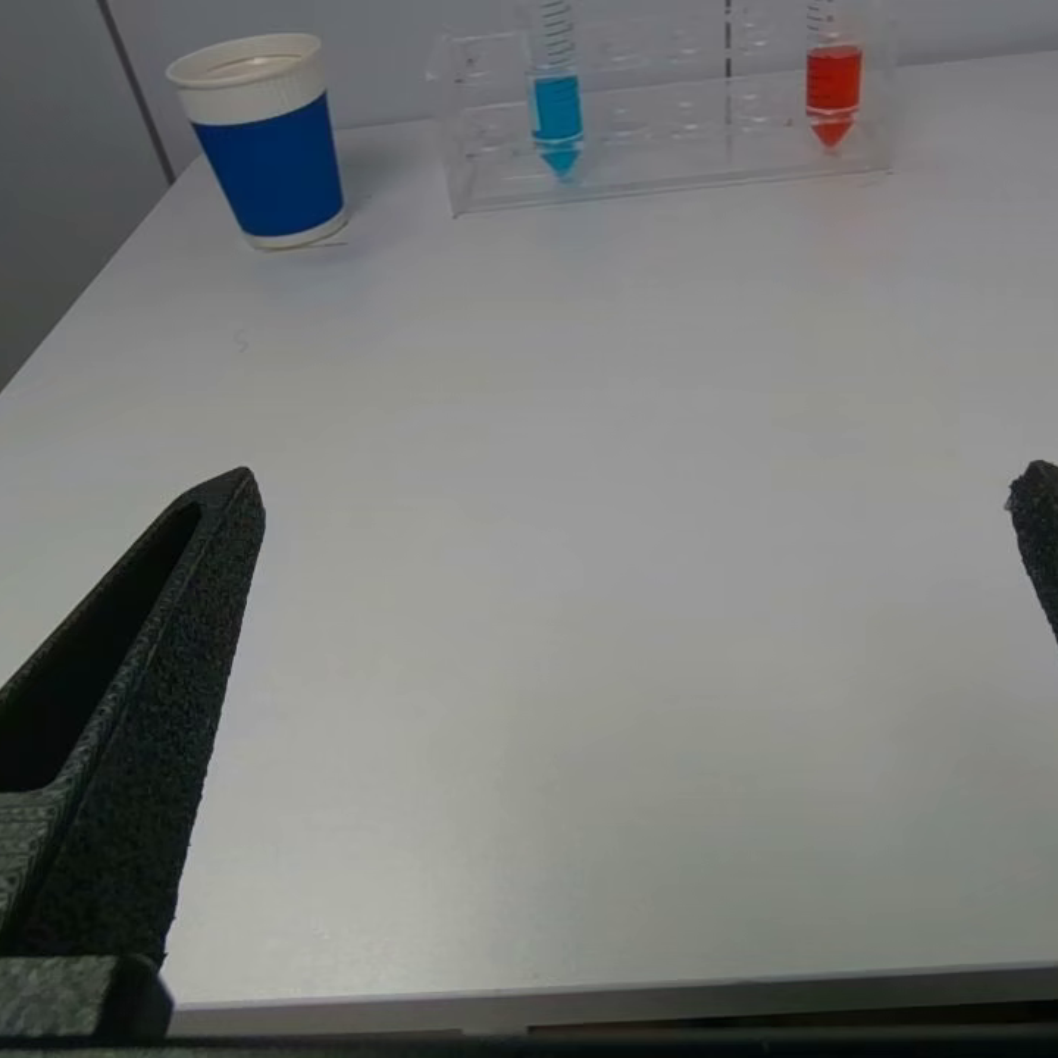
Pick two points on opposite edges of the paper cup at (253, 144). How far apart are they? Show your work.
True span ≈ 6.4 cm
Opposite edges: (204, 152), (331, 133)
Span in pixels = √((331 - 204)² + (152 - 133)²) = 128 px
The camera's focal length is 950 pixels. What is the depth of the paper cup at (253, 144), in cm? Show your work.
Depth = focal length × true span / span in pixels = 950 × 6.4 / 128 = 47.5 cm
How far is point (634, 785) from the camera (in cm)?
23.9
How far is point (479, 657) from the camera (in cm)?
27.7
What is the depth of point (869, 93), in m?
0.498
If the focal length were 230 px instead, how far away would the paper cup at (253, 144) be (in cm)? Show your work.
Depth = focal length × true span / span in pixels = 230 × 6.4 / 128 = 11.5 cm
